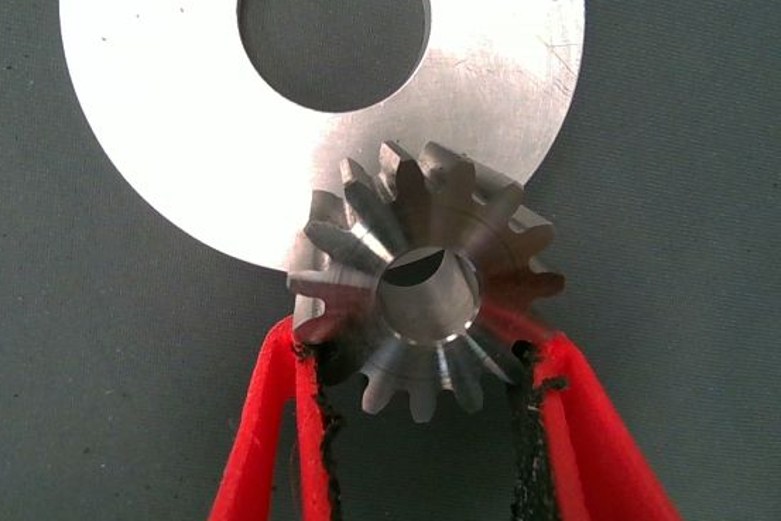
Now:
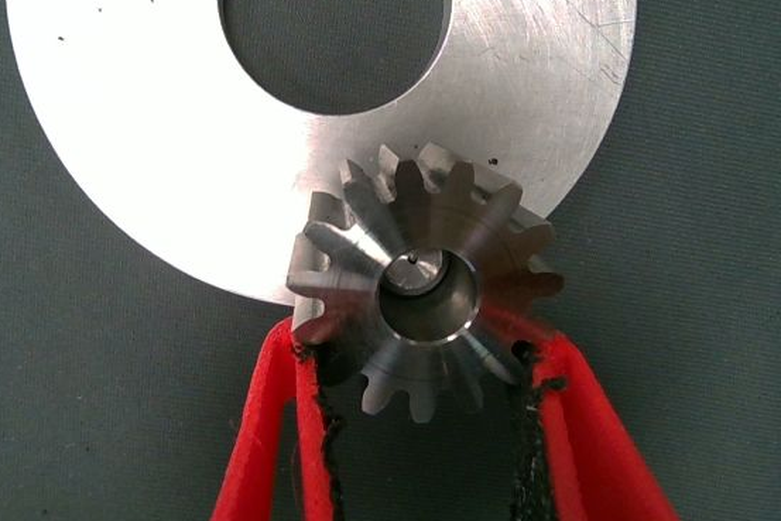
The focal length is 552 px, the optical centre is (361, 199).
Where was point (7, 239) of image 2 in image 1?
[57, 212]
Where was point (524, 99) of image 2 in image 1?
[492, 100]
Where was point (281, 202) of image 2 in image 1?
[289, 183]
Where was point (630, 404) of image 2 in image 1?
hidden
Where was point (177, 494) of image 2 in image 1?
[196, 430]
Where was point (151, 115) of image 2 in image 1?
[182, 109]
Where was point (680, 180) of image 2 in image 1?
[623, 170]
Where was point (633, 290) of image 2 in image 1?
[583, 262]
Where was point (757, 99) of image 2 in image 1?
[689, 103]
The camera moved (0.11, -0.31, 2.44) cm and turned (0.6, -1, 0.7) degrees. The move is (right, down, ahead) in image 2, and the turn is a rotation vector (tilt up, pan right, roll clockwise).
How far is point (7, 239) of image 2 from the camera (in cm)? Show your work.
Match in image 1: (57, 212)
Lens distortion: small
Without the rotation = (57, 212) rotated by (-0.6, 1, -0.7) degrees = (70, 221)
Parallax in x = 70 − 7 = 63 px
Pixels from centre = 70 − 361 = -291 px
Depth = (focal length × move right − pixels from centre × move ahead) / parallax = (552 × 0.11 − (-291) × 2.44) / 63 = (60.72 − (-710.04)) / 63 = 770.76 / 63 = 12.2 cm
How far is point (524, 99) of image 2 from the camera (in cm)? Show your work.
Match in image 1: (492, 100)
Lens distortion: small
Without the rotation = (492, 100) rotated by (-0.6, 1, -0.7) degrees = (501, 104)
Parallax in x = 501 − 524 = -23 px
Pixels from centre = 501 − 361 = 140 px
Depth = (focal length × move right − pixels from centre × move ahead) / parallax = (552 × 0.11 − 140 × 2.44) / (-23) = (60.72 − 341.6) / (-23) = -280.88 / (-23) = 12.2 cm
